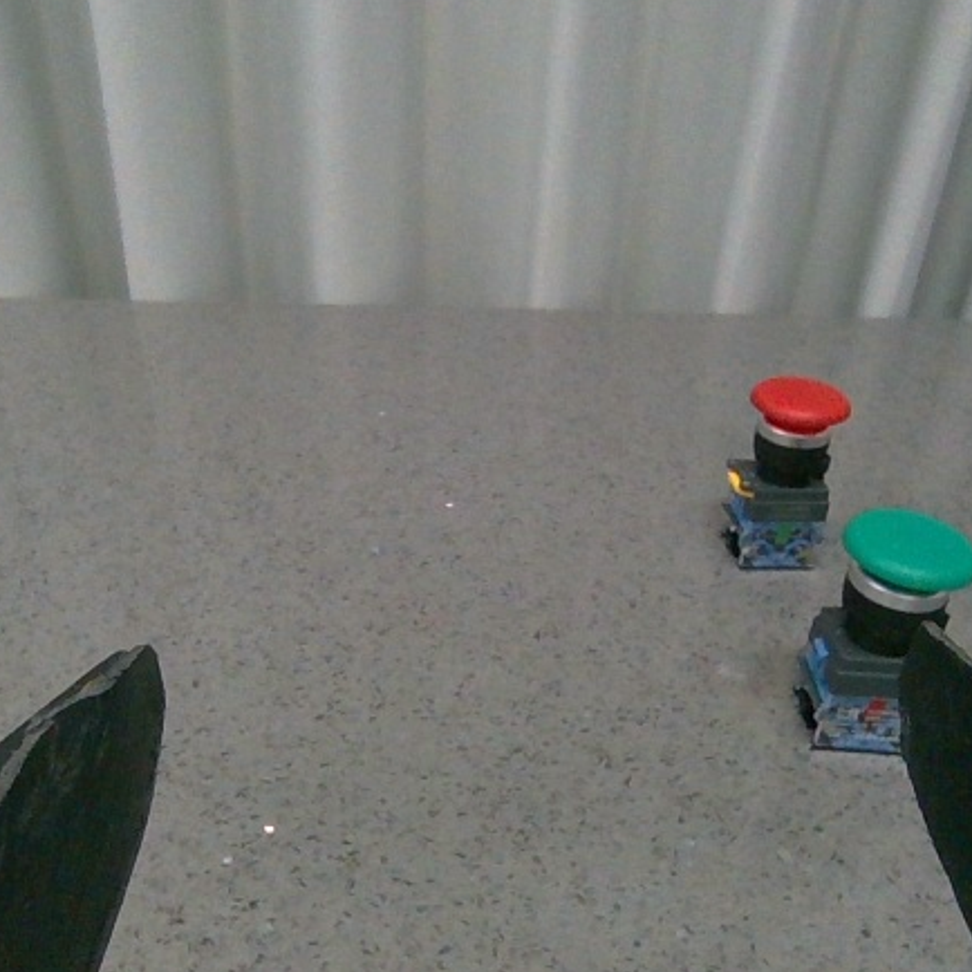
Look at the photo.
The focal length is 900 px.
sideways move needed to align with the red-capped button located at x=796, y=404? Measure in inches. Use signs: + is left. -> -5.3
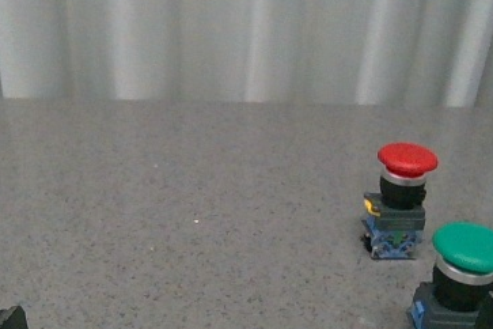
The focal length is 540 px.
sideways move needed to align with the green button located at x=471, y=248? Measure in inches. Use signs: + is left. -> -5.0
